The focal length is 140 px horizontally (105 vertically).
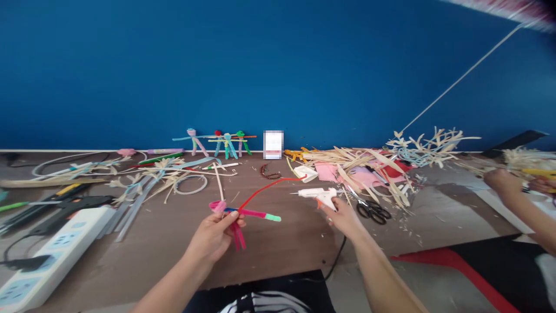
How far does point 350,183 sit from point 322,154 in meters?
0.197

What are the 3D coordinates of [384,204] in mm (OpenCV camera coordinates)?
(331, 220, 466)

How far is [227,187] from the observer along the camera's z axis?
0.445 meters

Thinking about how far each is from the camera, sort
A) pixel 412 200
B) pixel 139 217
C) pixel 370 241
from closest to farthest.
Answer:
pixel 370 241
pixel 139 217
pixel 412 200

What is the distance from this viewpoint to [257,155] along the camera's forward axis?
591 millimetres

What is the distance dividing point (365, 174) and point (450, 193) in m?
0.347

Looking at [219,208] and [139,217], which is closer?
[219,208]

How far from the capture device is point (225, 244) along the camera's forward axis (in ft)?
0.851

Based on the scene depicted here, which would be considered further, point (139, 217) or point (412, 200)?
point (412, 200)

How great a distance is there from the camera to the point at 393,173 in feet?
1.914

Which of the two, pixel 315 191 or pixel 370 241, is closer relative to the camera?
pixel 370 241

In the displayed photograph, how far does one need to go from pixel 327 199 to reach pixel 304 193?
0.060 m

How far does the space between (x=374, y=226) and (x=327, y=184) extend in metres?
0.196

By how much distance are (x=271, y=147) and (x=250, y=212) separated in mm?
321

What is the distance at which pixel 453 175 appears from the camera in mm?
645

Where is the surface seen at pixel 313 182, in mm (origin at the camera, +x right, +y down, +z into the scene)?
(107, 135, 516)

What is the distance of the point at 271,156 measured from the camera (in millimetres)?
574

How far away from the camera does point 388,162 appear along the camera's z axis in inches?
22.69

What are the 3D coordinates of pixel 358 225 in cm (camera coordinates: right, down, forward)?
(15.5, 19.7, 29.5)

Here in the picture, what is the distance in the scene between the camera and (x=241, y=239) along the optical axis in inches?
10.57

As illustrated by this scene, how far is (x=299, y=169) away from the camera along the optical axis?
506 mm

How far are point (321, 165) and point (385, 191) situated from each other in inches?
10.08

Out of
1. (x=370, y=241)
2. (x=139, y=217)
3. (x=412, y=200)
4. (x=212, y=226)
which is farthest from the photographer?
(x=412, y=200)
